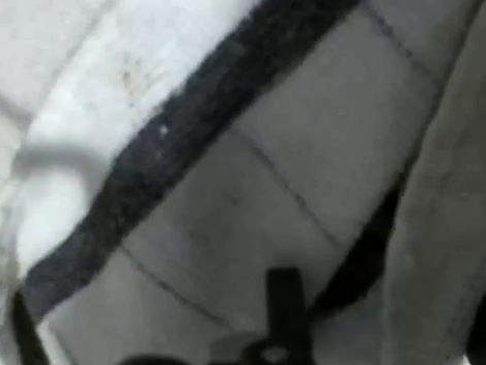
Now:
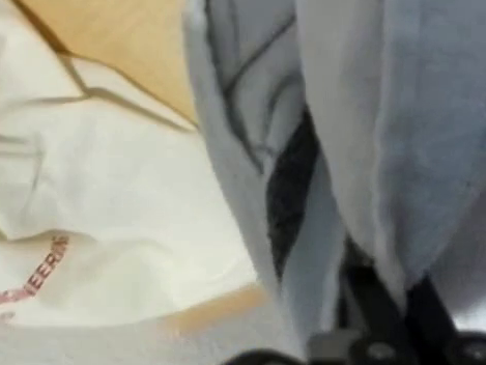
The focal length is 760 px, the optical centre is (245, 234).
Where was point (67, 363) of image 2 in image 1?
out of view
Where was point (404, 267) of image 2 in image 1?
moved
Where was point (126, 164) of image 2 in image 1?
out of view
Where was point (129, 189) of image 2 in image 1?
out of view
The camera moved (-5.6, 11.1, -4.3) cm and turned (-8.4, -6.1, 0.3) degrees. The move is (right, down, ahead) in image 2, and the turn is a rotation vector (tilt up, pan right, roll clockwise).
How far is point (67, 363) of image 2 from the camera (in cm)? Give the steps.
Match in image 1: out of view, so can't triangulate
Depth by eye ~ 58.4 cm
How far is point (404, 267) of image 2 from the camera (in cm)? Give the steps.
Match in image 1: it moved, so can't triangulate
Depth by eye ~ 14.9 cm
